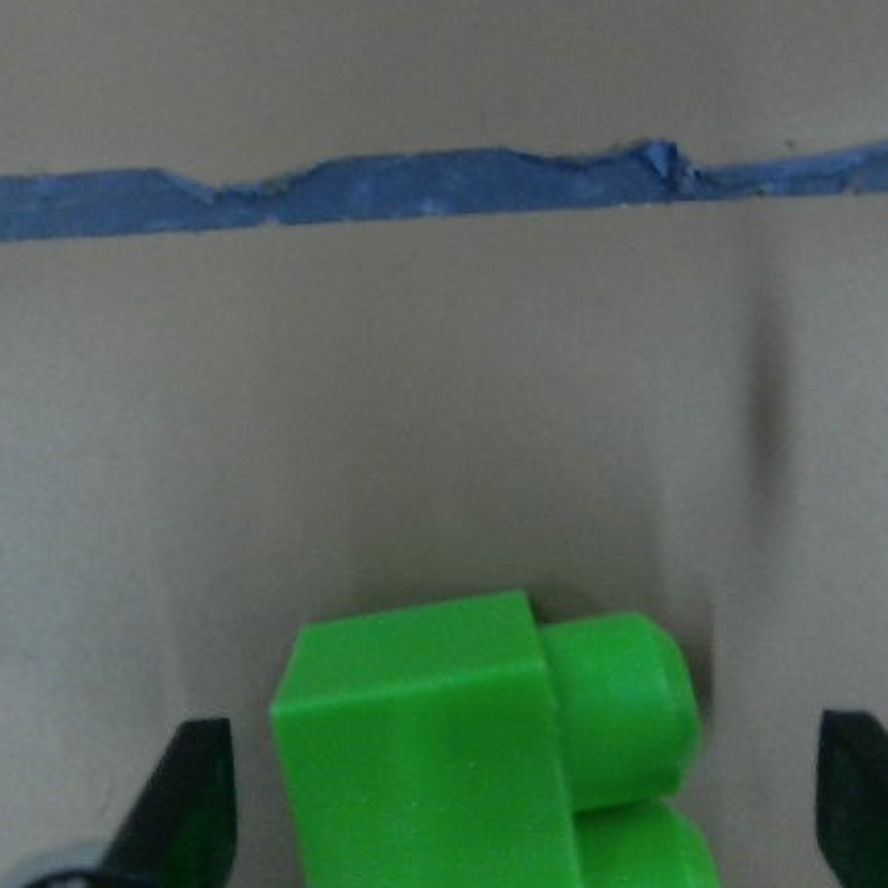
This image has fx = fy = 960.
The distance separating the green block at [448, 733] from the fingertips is 35mm.
